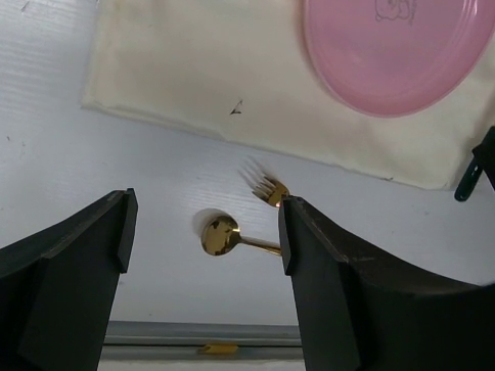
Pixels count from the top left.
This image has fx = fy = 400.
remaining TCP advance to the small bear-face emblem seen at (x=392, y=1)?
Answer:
Approximately 0.25 m.
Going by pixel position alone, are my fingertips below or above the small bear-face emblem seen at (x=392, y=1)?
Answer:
The fingertips appear below the small bear-face emblem seen at (x=392, y=1) in the image.
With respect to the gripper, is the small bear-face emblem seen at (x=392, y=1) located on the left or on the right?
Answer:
Looks like right.
